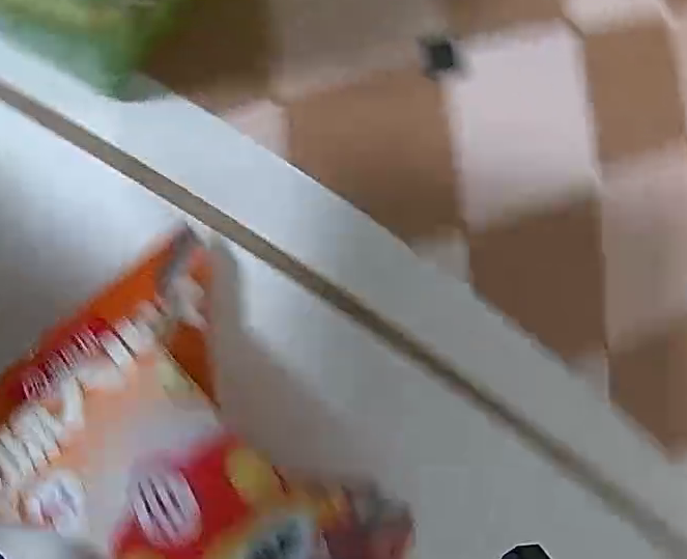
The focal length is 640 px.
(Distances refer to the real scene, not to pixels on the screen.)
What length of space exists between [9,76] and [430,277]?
9.9cm

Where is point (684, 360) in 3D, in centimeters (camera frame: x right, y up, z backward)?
(10.0, -2.0, -16.7)

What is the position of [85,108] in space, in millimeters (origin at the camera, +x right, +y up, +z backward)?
(-51, 36, -120)

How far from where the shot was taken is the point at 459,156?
14.6 centimetres

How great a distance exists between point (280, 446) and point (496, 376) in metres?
0.052

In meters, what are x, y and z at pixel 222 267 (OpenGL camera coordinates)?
(-0.024, 0.003, -0.125)

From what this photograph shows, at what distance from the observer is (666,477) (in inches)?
6.40

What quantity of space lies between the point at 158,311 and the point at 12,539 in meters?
0.056

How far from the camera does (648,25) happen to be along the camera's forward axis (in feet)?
0.557

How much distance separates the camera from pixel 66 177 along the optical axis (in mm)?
118

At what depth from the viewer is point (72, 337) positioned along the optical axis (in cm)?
11.6

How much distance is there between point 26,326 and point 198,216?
40mm

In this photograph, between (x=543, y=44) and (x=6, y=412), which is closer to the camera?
(x=6, y=412)

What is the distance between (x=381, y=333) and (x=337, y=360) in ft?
0.037

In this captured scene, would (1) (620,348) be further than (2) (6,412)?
Yes

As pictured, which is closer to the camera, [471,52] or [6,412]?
[6,412]

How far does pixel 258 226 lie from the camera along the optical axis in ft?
0.422

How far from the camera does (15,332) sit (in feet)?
0.373

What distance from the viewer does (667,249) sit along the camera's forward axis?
16.6 centimetres

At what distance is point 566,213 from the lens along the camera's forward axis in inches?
6.07

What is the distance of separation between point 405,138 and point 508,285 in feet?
0.134
